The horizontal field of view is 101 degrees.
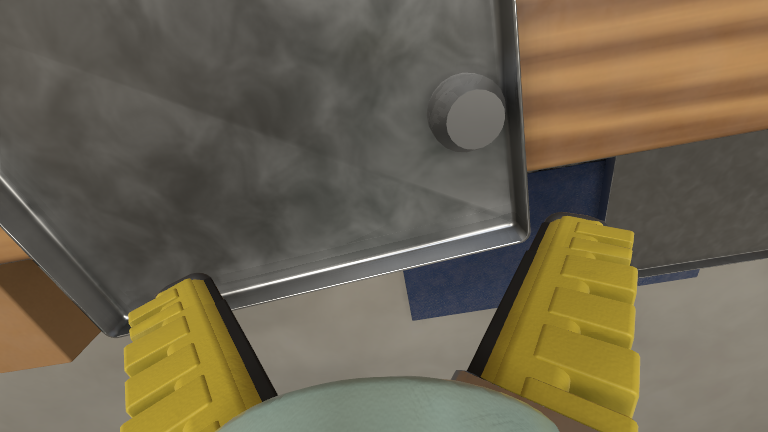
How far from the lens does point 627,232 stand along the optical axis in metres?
0.088

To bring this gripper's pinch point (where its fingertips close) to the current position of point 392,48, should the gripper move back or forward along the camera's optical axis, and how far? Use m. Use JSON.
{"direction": "forward", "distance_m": 0.167}

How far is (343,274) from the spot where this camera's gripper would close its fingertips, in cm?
27.0

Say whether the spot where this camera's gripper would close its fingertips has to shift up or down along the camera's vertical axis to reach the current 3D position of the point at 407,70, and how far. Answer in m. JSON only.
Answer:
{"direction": "up", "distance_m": 0.156}

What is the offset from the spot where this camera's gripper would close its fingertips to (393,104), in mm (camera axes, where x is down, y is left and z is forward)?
(-130, -11, 189)

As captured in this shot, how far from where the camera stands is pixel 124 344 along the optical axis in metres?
1.523

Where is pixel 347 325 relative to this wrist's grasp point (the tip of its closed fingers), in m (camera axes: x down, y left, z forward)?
(0.500, 0.172, 1.397)

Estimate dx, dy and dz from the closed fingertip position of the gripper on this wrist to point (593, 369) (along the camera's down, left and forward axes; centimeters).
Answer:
(0.4, -3.8, -6.1)

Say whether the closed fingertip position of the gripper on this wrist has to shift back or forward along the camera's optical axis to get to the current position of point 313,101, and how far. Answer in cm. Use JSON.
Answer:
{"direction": "forward", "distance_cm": 18.5}

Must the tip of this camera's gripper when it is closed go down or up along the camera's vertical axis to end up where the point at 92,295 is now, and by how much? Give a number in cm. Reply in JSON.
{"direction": "down", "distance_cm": 7.4}

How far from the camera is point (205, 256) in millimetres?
378

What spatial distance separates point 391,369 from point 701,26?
171.4cm

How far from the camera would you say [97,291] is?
15.36 inches

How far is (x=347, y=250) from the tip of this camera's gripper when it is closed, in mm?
269

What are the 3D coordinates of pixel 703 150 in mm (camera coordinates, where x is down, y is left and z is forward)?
(-237, -1157, 1148)

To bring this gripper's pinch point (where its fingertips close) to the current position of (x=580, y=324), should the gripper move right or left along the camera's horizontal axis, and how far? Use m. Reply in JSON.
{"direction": "right", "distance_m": 0.042}

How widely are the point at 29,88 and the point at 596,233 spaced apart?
44.7cm

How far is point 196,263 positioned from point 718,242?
1900mm

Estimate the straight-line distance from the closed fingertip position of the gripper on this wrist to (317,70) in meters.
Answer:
0.240

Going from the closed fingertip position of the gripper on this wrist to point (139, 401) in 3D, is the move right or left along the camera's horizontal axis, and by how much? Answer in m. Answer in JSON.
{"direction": "left", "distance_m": 0.050}
